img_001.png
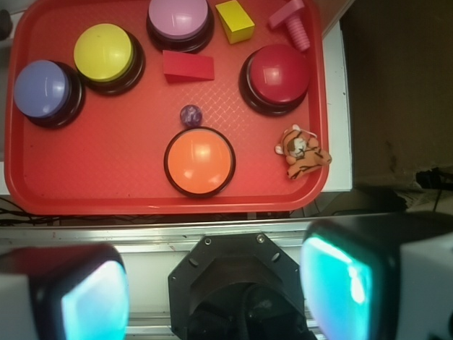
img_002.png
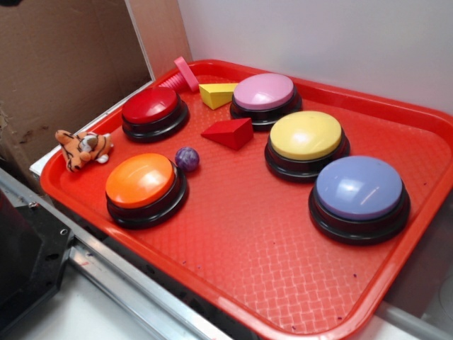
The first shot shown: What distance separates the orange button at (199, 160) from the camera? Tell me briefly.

Close to 261 millimeters.

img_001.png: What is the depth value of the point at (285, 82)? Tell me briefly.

Maybe 274 millimeters.

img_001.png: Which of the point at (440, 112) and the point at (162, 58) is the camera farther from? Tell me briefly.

The point at (162, 58) lies farther out.

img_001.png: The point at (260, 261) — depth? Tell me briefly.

Roughly 256 millimeters from the viewpoint.

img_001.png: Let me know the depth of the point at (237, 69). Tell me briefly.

It's 304 millimeters away.

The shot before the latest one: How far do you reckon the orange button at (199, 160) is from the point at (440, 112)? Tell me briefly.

roughly 263 millimeters

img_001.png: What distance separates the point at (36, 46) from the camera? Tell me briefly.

Approximately 288 millimeters.

